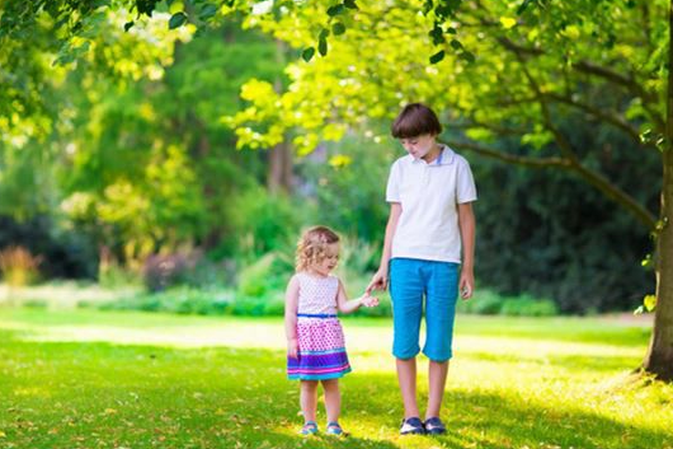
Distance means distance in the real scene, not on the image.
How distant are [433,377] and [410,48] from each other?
234 inches

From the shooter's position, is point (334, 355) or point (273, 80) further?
point (273, 80)

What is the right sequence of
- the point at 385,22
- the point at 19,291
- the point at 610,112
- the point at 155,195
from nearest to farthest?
the point at 385,22 → the point at 610,112 → the point at 19,291 → the point at 155,195

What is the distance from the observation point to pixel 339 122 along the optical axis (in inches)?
456

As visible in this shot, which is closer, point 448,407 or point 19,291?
point 448,407

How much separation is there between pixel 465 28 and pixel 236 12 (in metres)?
3.59

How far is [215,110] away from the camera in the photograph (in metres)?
24.5

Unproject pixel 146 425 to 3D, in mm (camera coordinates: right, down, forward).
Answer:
(-1127, 1191, 6792)

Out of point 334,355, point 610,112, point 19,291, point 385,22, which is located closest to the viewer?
point 334,355

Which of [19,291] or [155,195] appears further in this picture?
[155,195]

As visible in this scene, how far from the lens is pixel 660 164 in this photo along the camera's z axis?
61.4 feet

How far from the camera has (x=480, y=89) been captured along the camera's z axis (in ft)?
38.4

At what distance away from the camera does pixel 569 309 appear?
19.9 m

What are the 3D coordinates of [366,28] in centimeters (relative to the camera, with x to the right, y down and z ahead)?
(28, -184, 1073)

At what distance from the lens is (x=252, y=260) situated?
880 inches

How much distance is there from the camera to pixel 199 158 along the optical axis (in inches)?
1057

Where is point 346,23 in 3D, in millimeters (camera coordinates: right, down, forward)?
(87, -1838, 10454)

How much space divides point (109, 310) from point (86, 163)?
6479 mm

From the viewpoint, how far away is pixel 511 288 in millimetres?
20583

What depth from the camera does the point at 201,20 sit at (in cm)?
595

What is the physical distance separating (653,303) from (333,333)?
259 centimetres

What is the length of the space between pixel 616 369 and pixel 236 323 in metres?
7.56

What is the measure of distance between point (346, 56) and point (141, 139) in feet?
51.4
